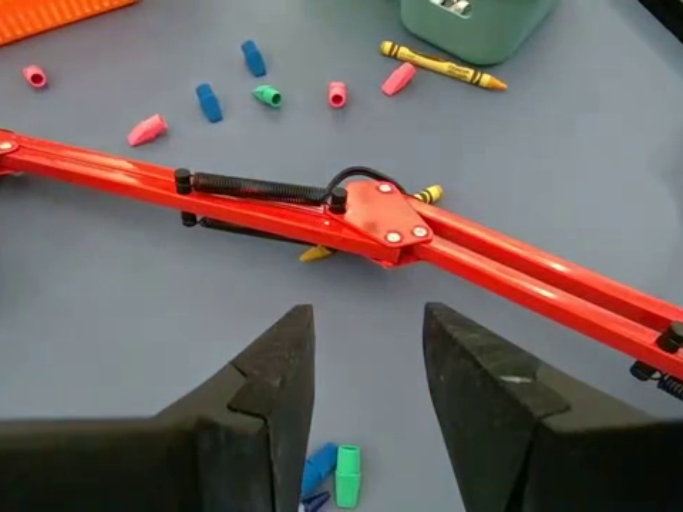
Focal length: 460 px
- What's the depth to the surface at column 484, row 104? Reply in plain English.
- The camera sees the surface at column 484, row 104 at a depth of 12.4 inches.
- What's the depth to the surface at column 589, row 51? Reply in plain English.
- The camera sees the surface at column 589, row 51 at a depth of 13.6 inches.
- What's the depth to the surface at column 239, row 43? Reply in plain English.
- The camera sees the surface at column 239, row 43 at a depth of 13.1 inches.
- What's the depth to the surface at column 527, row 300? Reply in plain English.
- The camera sees the surface at column 527, row 300 at a depth of 8.1 inches.
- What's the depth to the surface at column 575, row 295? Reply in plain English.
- The camera sees the surface at column 575, row 295 at a depth of 8.4 inches.
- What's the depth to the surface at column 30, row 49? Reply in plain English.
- The camera sees the surface at column 30, row 49 at a depth of 12.5 inches.
